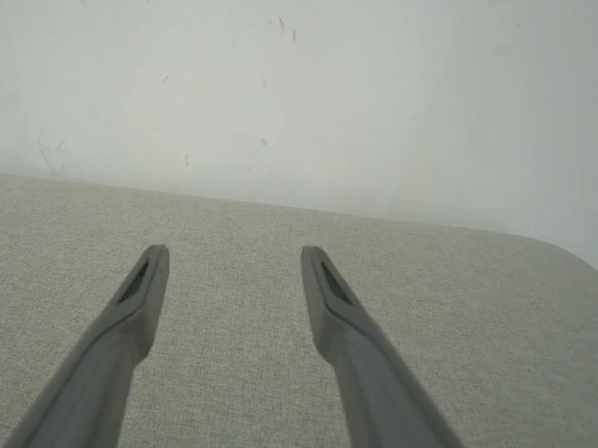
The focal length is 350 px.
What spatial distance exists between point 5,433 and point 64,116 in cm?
45.6

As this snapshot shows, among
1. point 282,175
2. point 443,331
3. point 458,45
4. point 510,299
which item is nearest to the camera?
point 443,331

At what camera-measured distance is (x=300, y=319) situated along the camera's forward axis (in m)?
0.298

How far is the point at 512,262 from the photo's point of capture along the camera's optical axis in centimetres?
44.4

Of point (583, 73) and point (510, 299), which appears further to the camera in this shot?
point (583, 73)

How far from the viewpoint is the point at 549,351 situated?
0.330m

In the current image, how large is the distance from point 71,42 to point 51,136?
0.161 meters

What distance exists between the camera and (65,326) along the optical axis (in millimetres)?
242

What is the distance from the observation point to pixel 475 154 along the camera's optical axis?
1.719ft

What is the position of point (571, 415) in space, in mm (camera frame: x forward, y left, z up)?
(280, -192, -136)

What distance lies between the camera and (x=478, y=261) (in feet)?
1.413

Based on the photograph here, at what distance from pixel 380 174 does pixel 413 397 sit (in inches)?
19.51

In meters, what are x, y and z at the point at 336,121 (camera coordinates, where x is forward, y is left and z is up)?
(0.498, -0.051, 0.142)

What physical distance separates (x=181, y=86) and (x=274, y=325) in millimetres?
353

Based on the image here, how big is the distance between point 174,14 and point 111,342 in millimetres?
461

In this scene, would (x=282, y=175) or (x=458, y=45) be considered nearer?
(x=458, y=45)

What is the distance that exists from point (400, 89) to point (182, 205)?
316mm

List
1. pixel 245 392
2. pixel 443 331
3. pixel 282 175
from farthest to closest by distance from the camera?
pixel 282 175 > pixel 443 331 > pixel 245 392

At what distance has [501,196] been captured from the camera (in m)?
0.559

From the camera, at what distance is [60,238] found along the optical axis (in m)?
0.319

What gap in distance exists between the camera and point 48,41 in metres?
0.416

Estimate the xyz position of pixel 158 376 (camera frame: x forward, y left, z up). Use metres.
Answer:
(0.232, 0.095, -0.105)

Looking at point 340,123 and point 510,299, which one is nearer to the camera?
point 510,299
